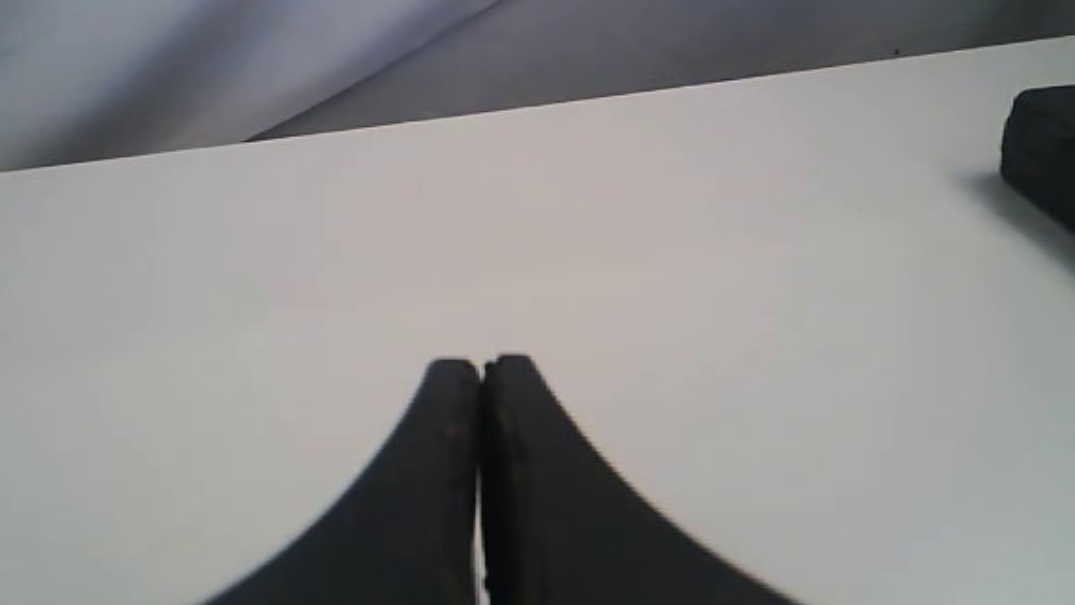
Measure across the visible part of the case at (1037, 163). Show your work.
Real span ≈ 6.7 cm
Endpoints: (1037, 88), (1037, 208)
Span in the image = 208 - 88 = 120 px
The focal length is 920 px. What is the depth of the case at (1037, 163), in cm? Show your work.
Distance from the camera = focal length * real span / span in the image = 920 * 6.7 / 120 = 51.4 cm
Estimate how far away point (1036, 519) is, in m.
0.342
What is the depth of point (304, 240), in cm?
55.5
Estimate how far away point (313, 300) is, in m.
0.499
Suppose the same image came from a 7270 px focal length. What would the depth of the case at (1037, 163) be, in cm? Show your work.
Distance from the camera = focal length * real span / span in the image = 7270 * 6.7 / 120 = 405.9 cm
